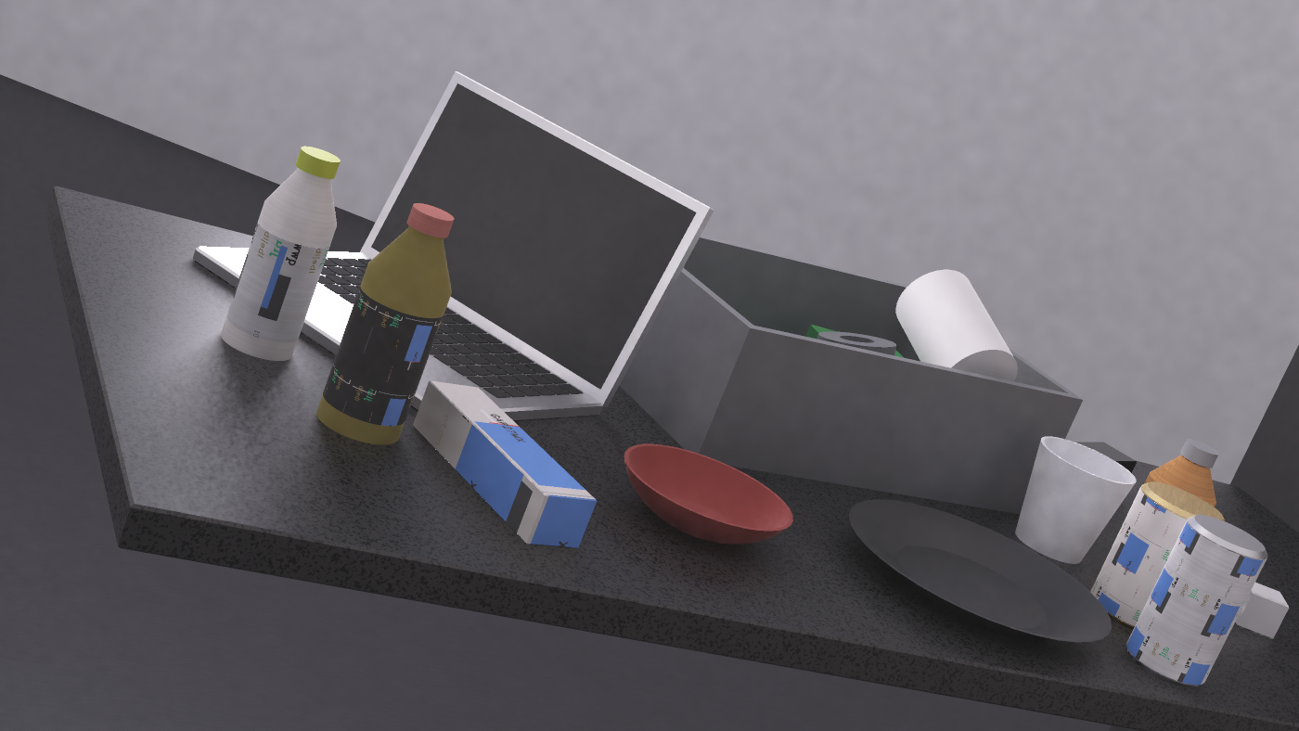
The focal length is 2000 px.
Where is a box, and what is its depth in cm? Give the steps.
Position in the image: (505, 465)
Edge pixels: (477, 492), (529, 437)
Size in the image = √((529 - 477)² + (492 - 437)²) = 76 px
Actual size ≈ 5.5 cm
Distance from the camera = focal length · actual size / size in the image = 2000 · 5.5 / 76 = 144.7 cm
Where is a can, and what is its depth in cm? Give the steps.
Position in the image: (1196, 600)
Edge pixels: (1158, 676), (1233, 525)
Size in the image = √((1233 - 1158)² + (676 - 525)²) = 169 px
Actual size ≈ 13.1 cm
Distance from the camera = focal length · actual size / size in the image = 2000 · 13.1 / 169 = 155.0 cm
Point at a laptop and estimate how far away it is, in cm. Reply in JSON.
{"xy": [521, 256], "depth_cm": 171.2}
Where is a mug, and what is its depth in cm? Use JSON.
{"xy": [953, 326], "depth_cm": 179.0}
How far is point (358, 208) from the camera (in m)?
4.719
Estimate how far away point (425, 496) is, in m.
1.351
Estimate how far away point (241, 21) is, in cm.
463.2
